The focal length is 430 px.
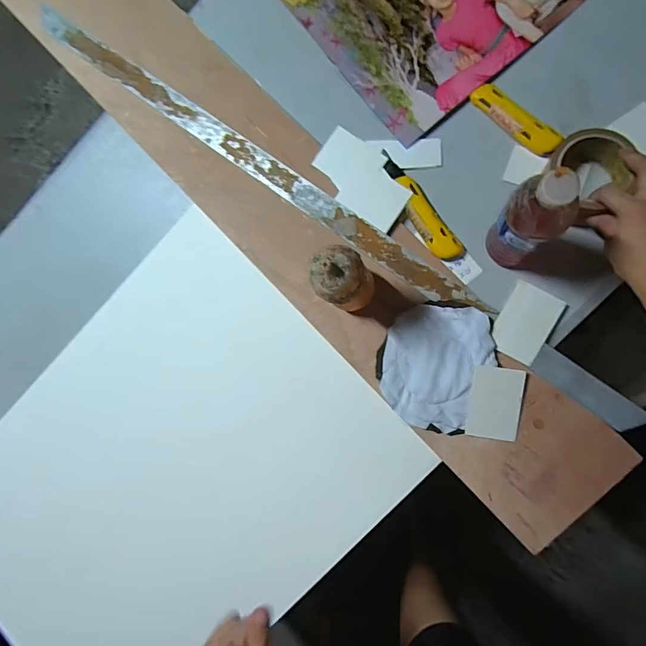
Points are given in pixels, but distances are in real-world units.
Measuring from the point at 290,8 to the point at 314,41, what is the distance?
0.061m

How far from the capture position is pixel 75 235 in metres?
0.739

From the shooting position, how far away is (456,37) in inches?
22.68

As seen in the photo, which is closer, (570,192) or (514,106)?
(570,192)

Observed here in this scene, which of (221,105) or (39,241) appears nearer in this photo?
(221,105)

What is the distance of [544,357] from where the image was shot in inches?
20.75

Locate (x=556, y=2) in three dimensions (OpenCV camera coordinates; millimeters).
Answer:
(302, -414, 554)

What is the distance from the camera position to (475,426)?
53.4 centimetres

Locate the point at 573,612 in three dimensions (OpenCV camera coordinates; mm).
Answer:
(693, 800, 1145)

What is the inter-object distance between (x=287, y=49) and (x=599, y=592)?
4.785 feet

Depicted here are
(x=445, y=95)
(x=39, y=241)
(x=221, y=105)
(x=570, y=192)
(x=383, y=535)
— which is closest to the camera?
(x=570, y=192)

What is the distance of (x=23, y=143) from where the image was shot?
5.432 ft

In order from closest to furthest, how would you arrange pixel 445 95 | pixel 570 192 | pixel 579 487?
pixel 570 192 < pixel 579 487 < pixel 445 95

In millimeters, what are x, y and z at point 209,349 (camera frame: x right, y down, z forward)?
(-199, 47, 770)

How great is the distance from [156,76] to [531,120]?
528 mm

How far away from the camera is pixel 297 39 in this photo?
2.029 feet

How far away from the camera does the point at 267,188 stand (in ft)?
1.993

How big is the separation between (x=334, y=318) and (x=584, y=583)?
45.68 inches

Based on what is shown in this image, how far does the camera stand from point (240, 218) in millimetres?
615

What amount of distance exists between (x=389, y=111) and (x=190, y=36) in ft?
1.030

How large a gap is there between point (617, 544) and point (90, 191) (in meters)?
1.477

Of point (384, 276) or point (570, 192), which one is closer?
point (570, 192)

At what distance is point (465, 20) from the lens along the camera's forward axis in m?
0.575
